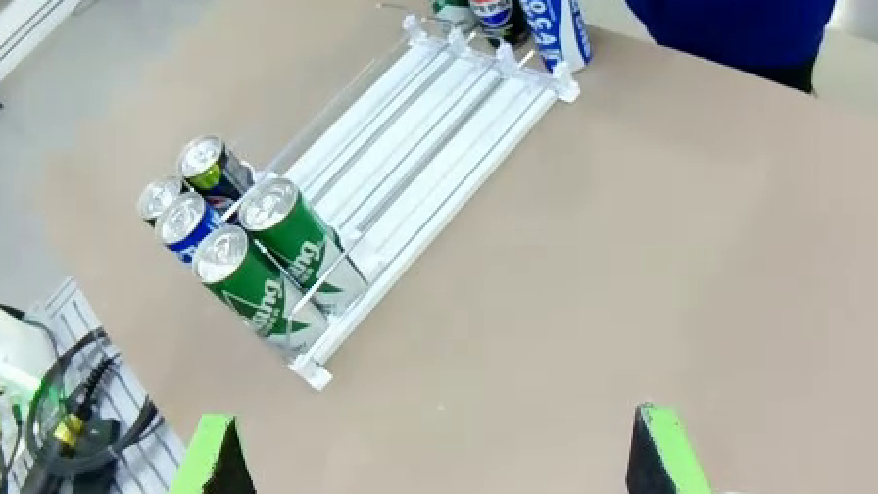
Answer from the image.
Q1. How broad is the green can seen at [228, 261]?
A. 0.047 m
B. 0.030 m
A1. A. 0.047 m

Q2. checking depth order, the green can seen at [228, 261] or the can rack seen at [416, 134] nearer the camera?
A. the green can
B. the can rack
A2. A. the green can

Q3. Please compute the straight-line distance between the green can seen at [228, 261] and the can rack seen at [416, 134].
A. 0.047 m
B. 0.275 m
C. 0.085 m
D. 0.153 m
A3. B. 0.275 m

